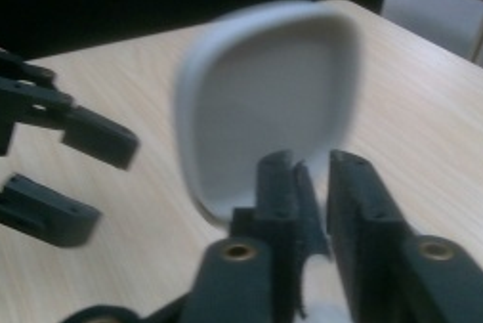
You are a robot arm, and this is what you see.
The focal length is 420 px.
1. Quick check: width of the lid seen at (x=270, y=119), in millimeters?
74 mm
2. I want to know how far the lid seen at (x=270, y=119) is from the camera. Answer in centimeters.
15.1 cm
